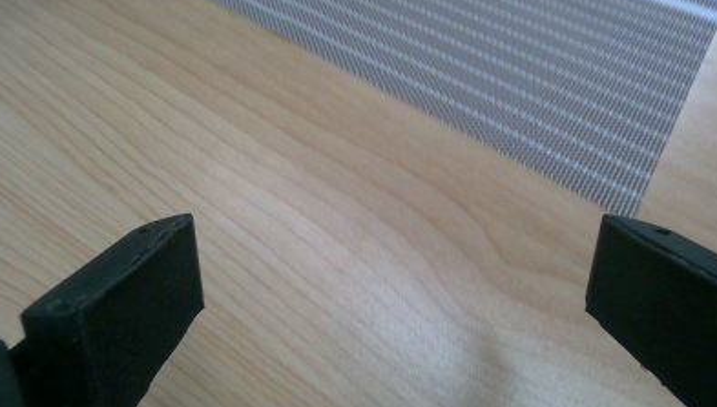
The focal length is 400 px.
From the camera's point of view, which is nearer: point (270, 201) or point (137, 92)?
Point (270, 201).
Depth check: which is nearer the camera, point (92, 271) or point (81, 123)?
Point (92, 271).
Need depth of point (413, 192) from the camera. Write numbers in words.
One hundred fifty-nine millimetres.
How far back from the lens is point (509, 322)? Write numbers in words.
One hundred thirty-three millimetres.
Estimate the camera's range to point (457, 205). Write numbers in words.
One hundred fifty-six millimetres.
